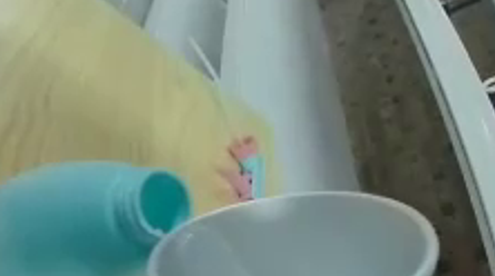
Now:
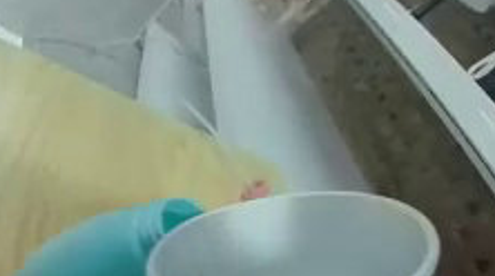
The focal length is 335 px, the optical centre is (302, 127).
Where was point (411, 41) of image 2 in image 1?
[435, 31]
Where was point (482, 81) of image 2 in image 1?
[494, 95]
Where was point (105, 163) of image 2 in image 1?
[101, 88]
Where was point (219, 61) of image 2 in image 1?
[238, 1]
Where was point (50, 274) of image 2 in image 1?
[22, 207]
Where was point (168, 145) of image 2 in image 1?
[168, 81]
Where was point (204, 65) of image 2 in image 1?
[221, 0]
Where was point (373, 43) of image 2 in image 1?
[396, 22]
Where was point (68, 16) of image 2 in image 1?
out of view
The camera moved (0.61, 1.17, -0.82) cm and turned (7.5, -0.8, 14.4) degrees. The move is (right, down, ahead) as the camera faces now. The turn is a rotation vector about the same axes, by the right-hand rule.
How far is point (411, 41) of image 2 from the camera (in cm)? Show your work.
Same point in image 1: (435, 31)
Lens distortion: too large to triangulate
Estimated depth ≈ 51.4 cm
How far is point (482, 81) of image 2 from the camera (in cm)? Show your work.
Same point in image 1: (494, 95)
Lens distortion: too large to triangulate
Estimated depth ≈ 52.2 cm
